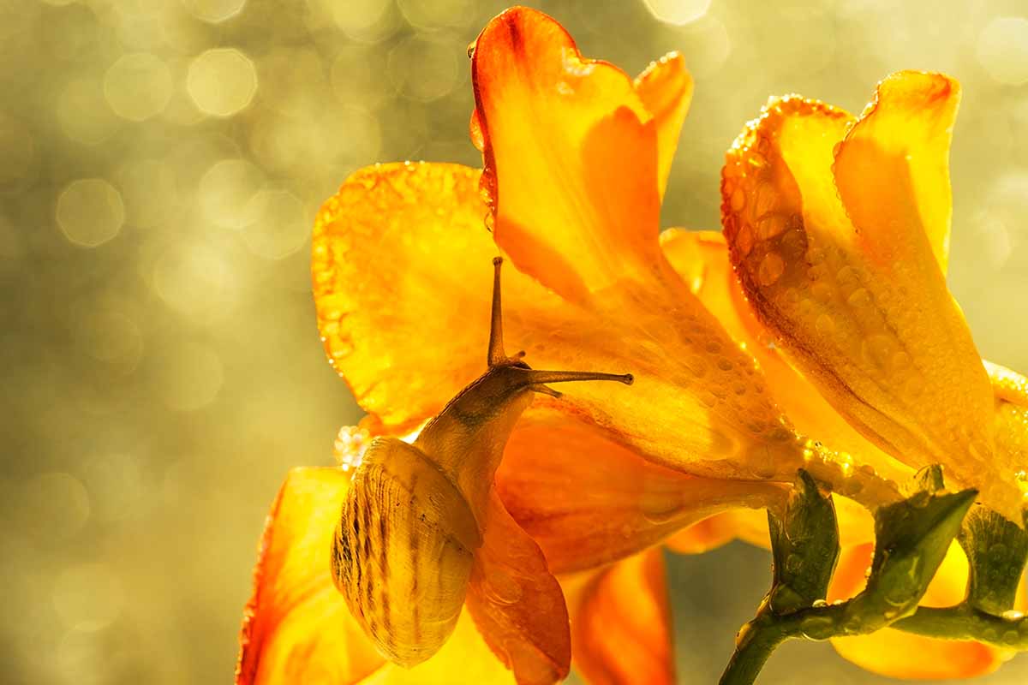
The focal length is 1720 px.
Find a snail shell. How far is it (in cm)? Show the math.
Location: (404, 550)
Opposite edges: (397, 439), (410, 665)
Size in the image = √((410 - 397)² + (665 - 439)²) = 226 px
Physical size ≈ 1.4 cm
Distance = focal length · physical size / size in the image = 1720 · 1.4 / 226 = 10.7 cm
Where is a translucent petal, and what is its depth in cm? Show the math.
Location: (857, 301)
Opposite edges: (746, 132), (1008, 514)
Size in the image = √((1008 - 746)² + (514 - 132)²) = 463 px
Physical size ≈ 3.2 cm
Distance = focal length · physical size / size in the image = 1720 · 3.2 / 463 = 11.9 cm
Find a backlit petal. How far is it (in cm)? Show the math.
Location: (441, 333)
Opposite edges: (313, 247), (836, 464)
Size in the image = √((836 - 313)² + (464 - 247)²) = 566 px
Physical size ≈ 4.1 cm
Distance = focal length · physical size / size in the image = 1720 · 4.1 / 566 = 12.5 cm
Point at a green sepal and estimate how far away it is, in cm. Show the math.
Location: (906, 556)
Opposite edges: (858, 632), (949, 493)
Size in the image = √((949 - 858)² + (632 - 493)²) = 166 px
Physical size ≈ 1.0 cm
Distance = focal length · physical size / size in the image = 1720 · 1.0 / 166 = 10.4 cm
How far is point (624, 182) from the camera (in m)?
0.119
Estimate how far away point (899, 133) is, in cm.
12.1
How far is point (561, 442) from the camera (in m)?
0.124
